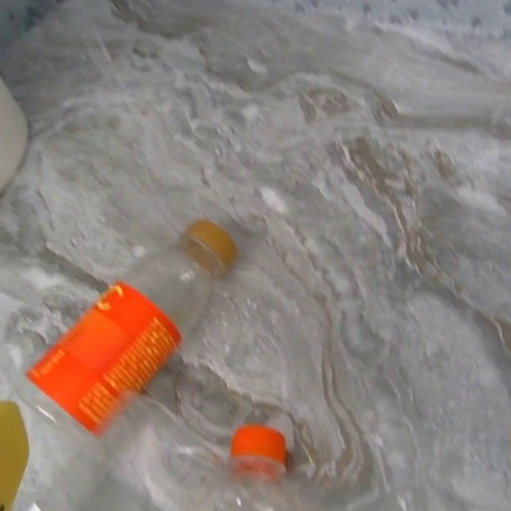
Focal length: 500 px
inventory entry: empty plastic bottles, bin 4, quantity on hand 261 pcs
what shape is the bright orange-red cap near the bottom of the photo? it's round, like a short cylinder.
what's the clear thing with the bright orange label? it's a clear plastic bottle.
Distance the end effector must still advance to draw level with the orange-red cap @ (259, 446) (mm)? 120
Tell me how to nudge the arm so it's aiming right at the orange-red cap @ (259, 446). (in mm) left 3, down 143
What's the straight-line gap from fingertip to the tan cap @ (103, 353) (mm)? 213
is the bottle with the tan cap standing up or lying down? it's lying down on its side.
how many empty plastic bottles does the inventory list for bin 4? the inventory lists 261 pcs in bin 4.
